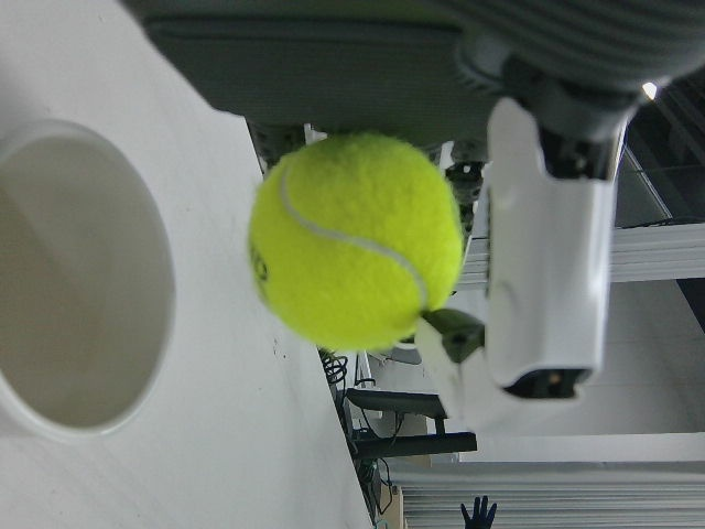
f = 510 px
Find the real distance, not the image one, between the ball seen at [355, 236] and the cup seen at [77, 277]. 14.9 centimeters
